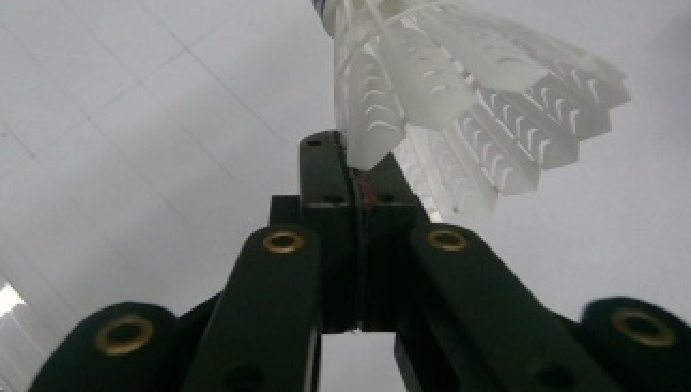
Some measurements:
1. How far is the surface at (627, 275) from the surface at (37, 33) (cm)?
32.3 centimeters
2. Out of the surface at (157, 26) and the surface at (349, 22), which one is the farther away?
the surface at (157, 26)
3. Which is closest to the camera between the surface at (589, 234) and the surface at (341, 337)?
the surface at (341, 337)
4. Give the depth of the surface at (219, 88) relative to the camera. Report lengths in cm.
23.2 centimeters
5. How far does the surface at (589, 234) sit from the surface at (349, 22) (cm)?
19.7 centimeters
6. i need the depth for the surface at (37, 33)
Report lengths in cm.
22.2 centimeters
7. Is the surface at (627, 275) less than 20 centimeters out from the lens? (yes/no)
no
